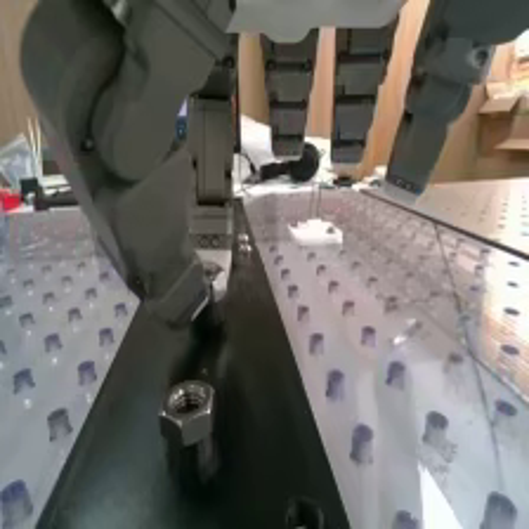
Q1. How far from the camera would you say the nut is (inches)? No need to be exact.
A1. 3

